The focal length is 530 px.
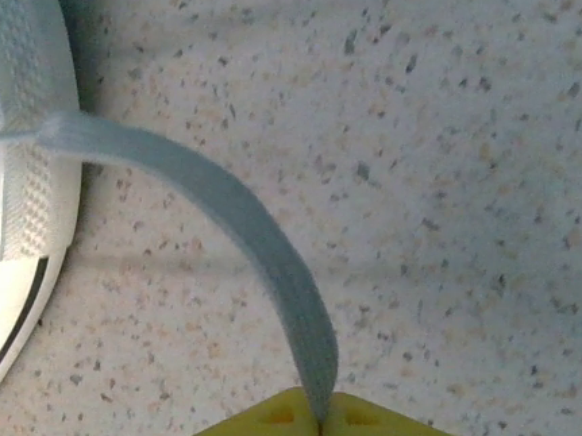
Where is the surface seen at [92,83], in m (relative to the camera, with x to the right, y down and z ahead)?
(-0.058, -0.040, 0.158)

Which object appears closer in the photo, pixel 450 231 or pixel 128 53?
pixel 450 231

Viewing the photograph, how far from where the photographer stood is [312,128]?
0.136 metres

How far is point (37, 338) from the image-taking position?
17.1cm

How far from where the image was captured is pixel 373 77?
0.425 feet

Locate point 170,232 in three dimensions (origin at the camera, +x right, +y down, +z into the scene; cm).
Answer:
(-3.4, 0.4, 15.2)

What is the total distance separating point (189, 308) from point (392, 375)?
59 mm

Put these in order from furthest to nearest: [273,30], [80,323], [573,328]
[80,323] > [273,30] > [573,328]

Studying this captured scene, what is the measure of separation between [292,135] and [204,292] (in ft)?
0.164

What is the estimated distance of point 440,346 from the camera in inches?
5.03

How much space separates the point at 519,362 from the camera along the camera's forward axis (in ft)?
0.399

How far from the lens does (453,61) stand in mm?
123

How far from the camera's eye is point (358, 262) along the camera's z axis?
13.4 centimetres

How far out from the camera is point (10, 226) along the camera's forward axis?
0.453 ft

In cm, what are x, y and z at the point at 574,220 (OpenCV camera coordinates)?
(6.4, 0.1, 11.6)

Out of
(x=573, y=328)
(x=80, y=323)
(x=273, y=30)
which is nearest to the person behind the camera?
(x=573, y=328)

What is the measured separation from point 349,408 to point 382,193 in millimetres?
62

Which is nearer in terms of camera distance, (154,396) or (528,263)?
(528,263)

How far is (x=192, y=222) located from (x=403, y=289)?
0.199 feet

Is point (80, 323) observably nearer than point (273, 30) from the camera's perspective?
No

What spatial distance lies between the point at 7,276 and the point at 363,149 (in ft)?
0.330

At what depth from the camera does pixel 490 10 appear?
4.71 inches

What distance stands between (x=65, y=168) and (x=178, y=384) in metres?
0.068
